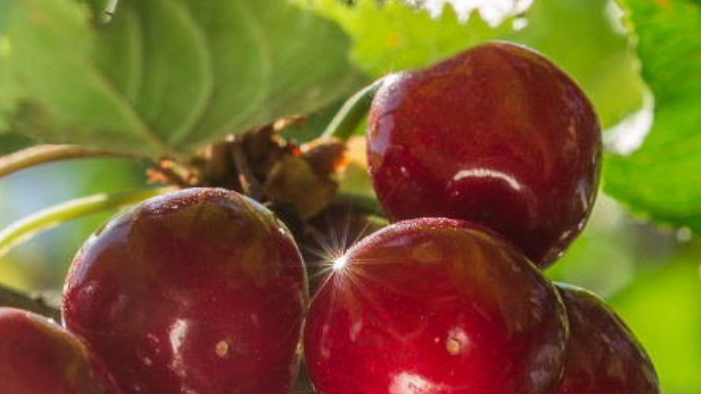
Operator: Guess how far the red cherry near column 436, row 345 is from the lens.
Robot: Close to 7.8in.
